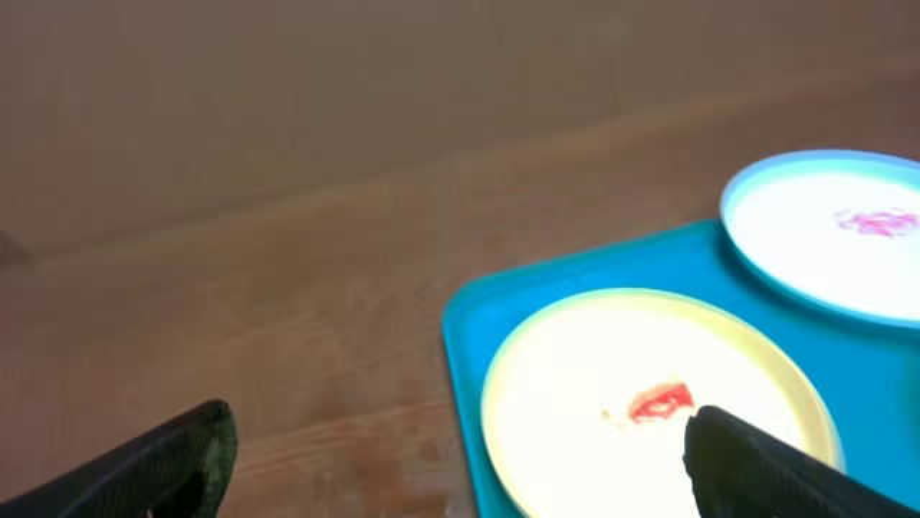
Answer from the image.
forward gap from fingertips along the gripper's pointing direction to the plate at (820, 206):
295 mm
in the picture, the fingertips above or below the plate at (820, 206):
below
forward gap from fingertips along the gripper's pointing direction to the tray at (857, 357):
164 mm
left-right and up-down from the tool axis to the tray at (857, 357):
right by 249 mm, then down by 111 mm
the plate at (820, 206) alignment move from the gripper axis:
right by 297 mm, then down by 57 mm
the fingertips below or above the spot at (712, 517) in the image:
above
